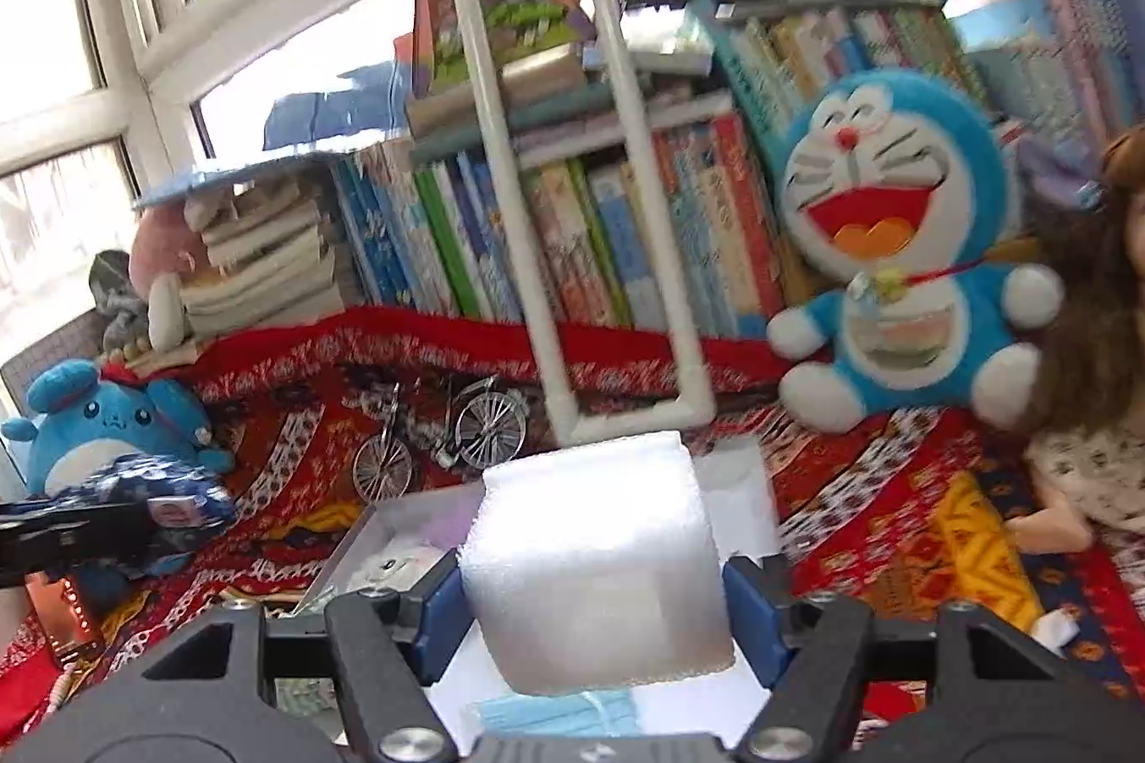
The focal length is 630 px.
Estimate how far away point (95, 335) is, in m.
0.593
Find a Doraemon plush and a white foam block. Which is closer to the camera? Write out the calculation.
Doraemon plush: pixel (895, 183), depth ≈ 33.6 cm
White foam block: pixel (590, 562), depth ≈ 12.4 cm
Depths: 12.4 < 33.6
Closer to the camera: white foam block
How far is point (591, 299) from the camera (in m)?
0.544
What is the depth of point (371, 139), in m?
0.488
